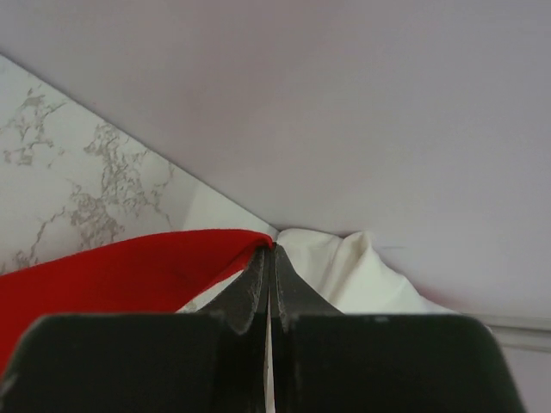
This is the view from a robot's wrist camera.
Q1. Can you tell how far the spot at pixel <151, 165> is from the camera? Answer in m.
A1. 0.222 m

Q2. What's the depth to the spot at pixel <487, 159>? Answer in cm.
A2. 16.2 cm

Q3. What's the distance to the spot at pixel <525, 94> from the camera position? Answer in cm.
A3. 12.7 cm

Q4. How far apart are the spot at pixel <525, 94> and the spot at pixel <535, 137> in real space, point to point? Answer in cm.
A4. 2.7 cm

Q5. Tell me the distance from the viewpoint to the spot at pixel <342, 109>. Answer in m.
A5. 0.156 m

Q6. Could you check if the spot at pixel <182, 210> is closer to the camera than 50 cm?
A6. yes

